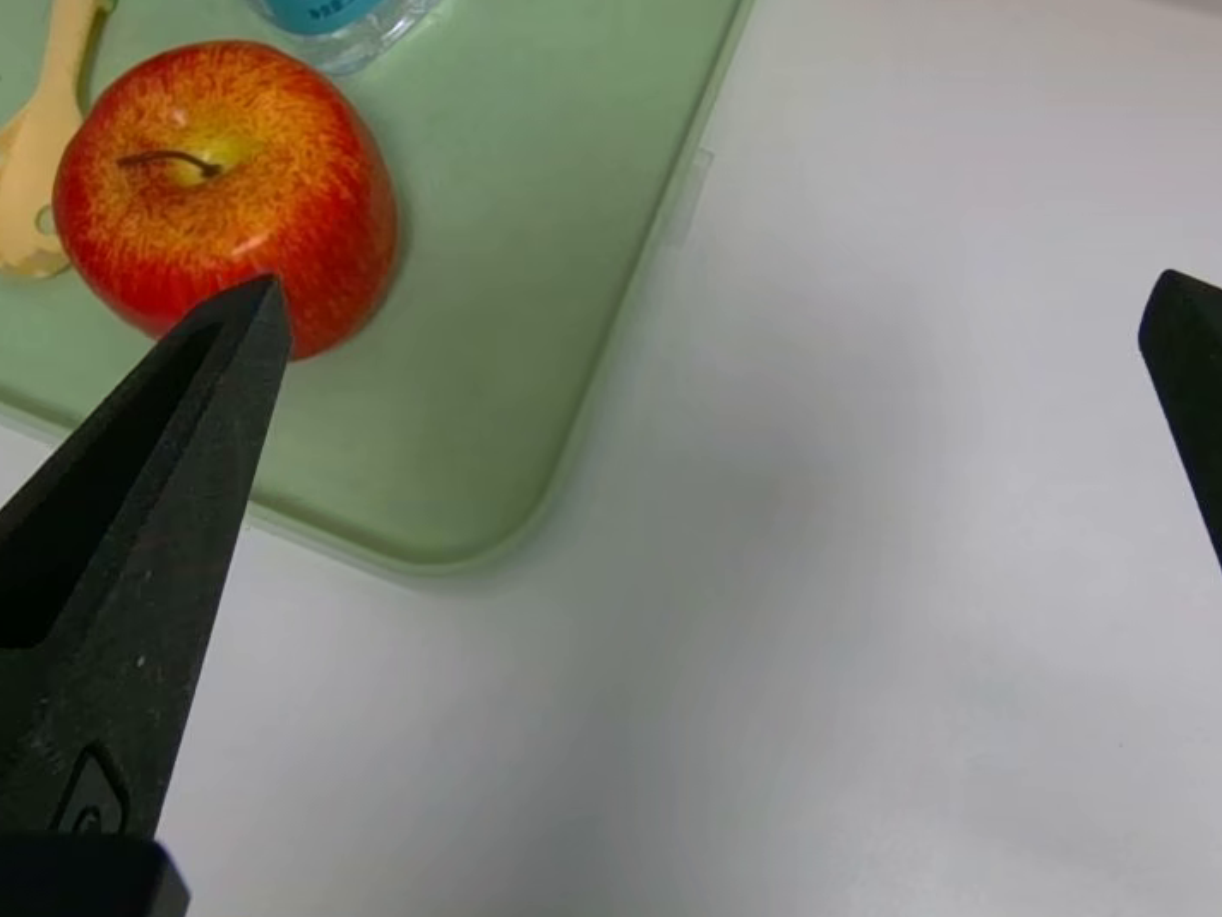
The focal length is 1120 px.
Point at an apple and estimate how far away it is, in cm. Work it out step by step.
Location: (221, 189)
Endpoints: (59, 167), (396, 219)
Apparent span = sqrt((396 - 59)**2 + (219 - 167)**2) = 341 px
Real span ~ 7.8 cm
Distance from the camera = focal length * real span / apparent span = 1120 * 7.8 / 341 = 25.6 cm
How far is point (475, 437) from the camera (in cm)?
29.9
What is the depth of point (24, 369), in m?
0.320
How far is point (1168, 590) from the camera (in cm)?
26.9
